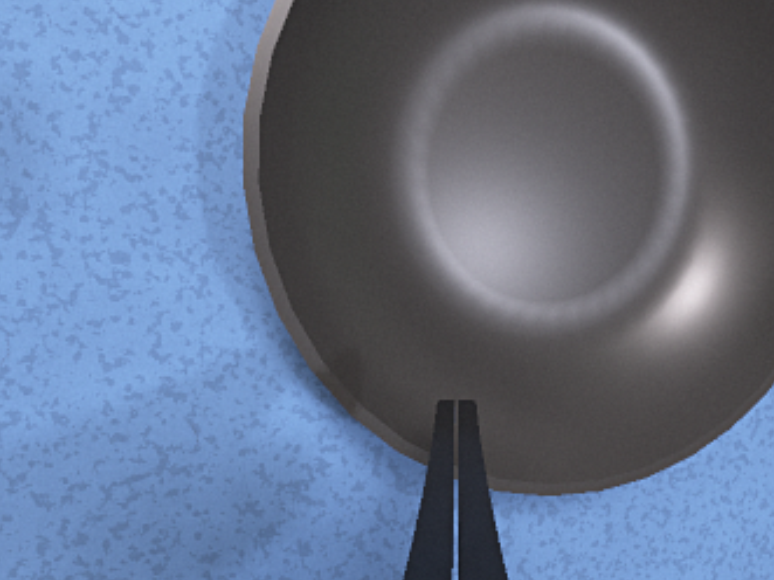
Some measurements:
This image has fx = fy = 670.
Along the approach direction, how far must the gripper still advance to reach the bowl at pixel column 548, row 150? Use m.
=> Close to 0.080 m.
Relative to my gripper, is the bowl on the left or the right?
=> Going by the photo, right.
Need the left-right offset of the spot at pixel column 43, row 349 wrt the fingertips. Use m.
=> 0.093 m to the left to line up with the spot at pixel column 43, row 349.
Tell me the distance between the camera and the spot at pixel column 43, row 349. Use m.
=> About 0.151 m from the camera.
